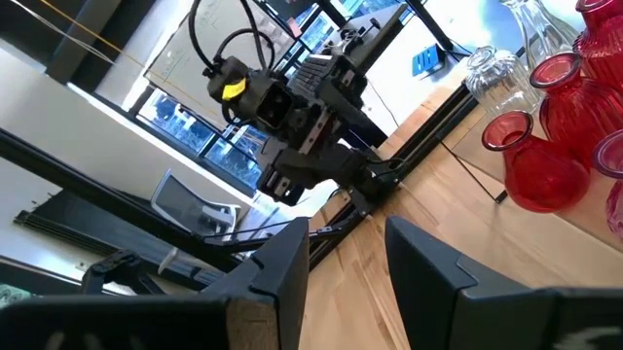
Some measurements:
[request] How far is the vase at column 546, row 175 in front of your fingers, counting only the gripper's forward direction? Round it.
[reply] about 0.17 m
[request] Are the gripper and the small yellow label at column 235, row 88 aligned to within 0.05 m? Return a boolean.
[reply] false
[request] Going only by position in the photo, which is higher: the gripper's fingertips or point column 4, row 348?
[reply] the gripper's fingertips
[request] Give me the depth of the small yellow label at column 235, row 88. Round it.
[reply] about 0.37 m
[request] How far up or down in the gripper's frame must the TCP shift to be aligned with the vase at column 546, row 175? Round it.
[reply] down: 0.04 m
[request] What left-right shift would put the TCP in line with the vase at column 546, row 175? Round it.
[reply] right: 0.19 m
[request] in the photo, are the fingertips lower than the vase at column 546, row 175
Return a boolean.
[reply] true
